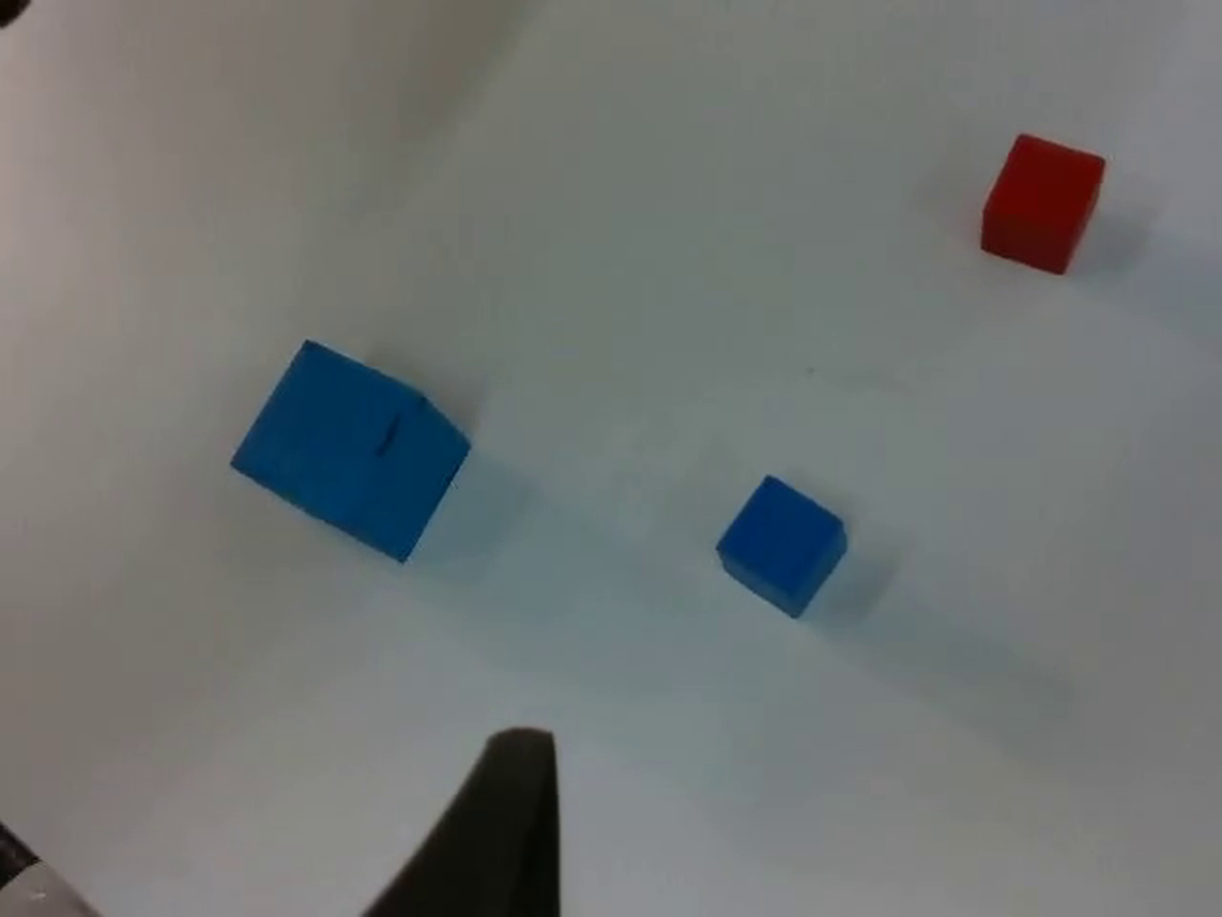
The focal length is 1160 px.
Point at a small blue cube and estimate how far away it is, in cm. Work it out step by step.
Pixel: (781, 543)
Endpoints: (739, 514), (828, 577)
Size in pixels = √((828 − 739)² + (577 − 514)²) = 109 px
Actual size ≈ 3.5 cm
Distance = focal length × actual size ÷ size in pixels = 1160 × 3.5 ÷ 109 = 37.2 cm
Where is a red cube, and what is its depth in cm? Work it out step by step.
Pixel: (1041, 199)
Endpoints: (991, 187), (1090, 219)
Size in pixels = √((1090 − 991)² + (219 − 187)²) = 104 px
Actual size ≈ 3.2 cm
Distance = focal length × actual size ÷ size in pixels = 1160 × 3.2 ÷ 104 = 35.7 cm
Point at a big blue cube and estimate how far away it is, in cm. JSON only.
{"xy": [354, 447], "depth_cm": 36.9}
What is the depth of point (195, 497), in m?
0.44
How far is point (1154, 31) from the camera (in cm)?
41.9
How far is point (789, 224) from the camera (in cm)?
42.3
